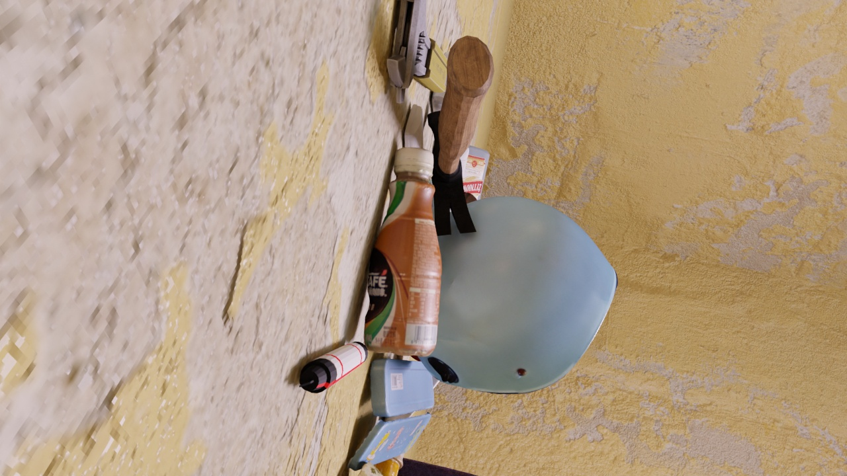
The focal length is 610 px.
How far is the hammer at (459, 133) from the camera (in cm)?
49.8
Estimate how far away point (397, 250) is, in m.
0.466
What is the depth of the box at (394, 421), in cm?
71.5
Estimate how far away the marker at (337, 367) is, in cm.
39.7
